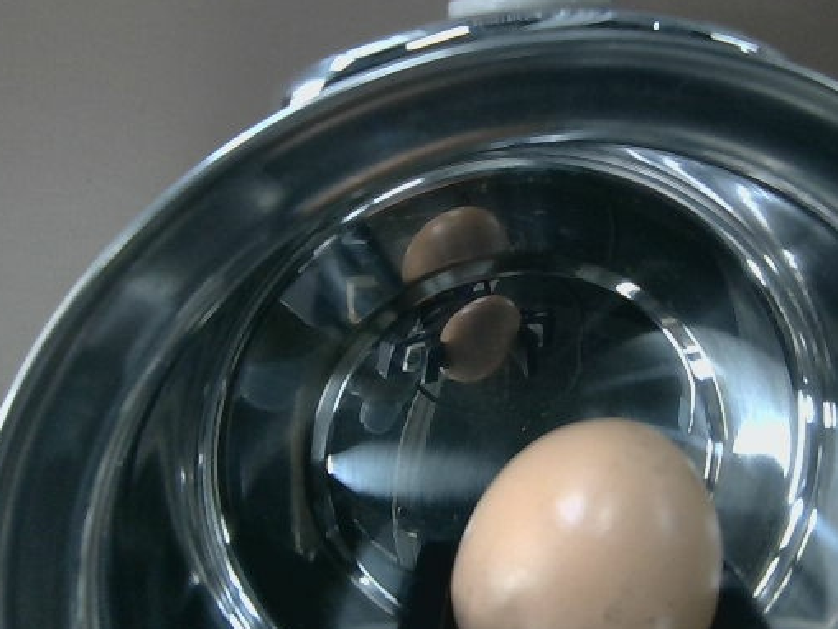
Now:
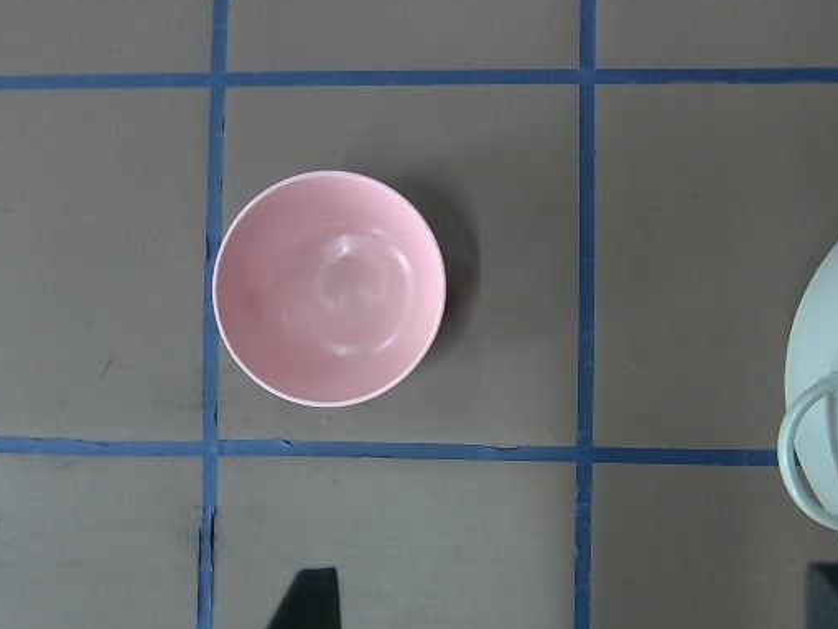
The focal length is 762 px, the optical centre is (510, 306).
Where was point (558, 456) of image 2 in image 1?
out of view
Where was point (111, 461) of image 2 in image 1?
out of view
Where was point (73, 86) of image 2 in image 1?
out of view
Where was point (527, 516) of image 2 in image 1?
out of view
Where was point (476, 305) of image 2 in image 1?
out of view
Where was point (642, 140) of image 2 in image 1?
out of view
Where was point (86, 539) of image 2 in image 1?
out of view
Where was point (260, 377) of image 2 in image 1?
out of view
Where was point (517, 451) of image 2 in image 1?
out of view
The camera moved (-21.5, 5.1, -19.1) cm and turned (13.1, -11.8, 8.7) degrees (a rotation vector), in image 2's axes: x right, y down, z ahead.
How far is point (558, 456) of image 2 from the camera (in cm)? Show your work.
Same point in image 1: out of view, so can't triangulate
Depth by eye ~ 47.7 cm
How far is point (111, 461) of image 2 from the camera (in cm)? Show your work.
Same point in image 1: out of view, so can't triangulate
Depth by eye ~ 49.4 cm
